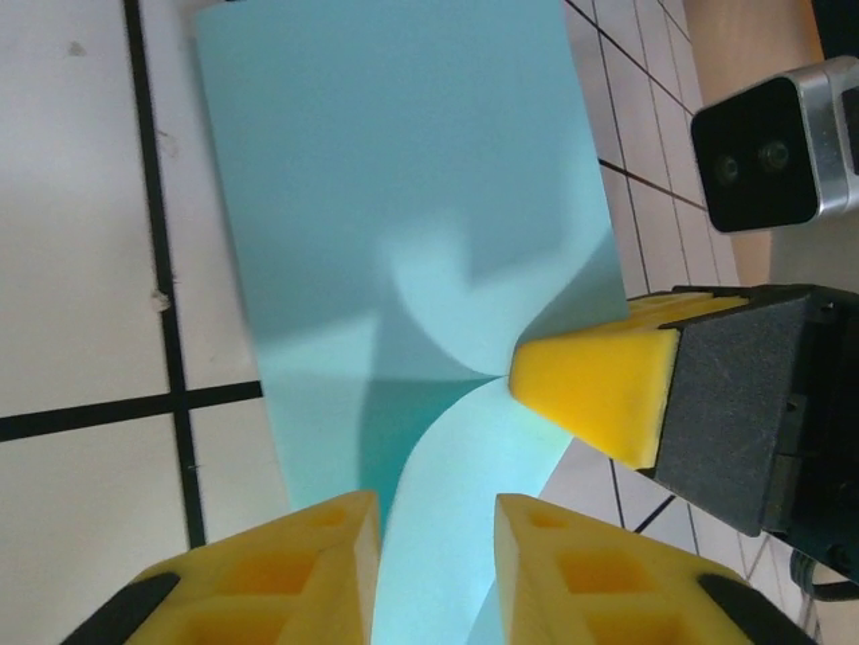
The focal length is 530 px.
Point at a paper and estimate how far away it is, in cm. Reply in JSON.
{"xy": [419, 214], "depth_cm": 13.5}
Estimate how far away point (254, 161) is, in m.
0.127
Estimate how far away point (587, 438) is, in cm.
12.8
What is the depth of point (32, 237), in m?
0.094
